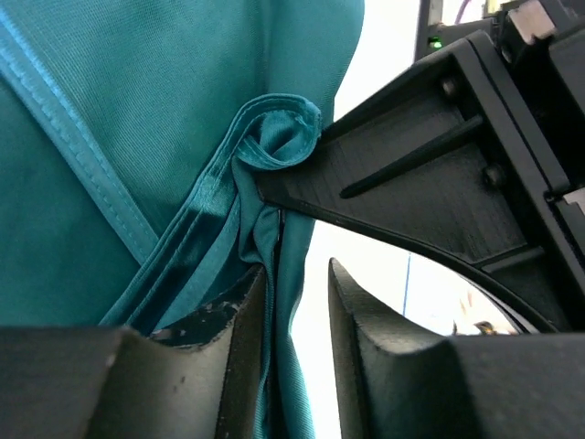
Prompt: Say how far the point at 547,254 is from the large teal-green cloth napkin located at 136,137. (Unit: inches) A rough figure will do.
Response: Close to 4 inches.

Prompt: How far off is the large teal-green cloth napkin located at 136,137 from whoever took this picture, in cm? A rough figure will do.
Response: Close to 10 centimeters.

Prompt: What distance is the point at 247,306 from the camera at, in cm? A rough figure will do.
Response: 10 centimeters, roughly.

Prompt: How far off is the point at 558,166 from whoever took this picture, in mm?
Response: Looks like 88 millimeters.

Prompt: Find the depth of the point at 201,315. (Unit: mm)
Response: About 92 millimeters from the camera.

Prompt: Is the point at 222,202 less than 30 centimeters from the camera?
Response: Yes

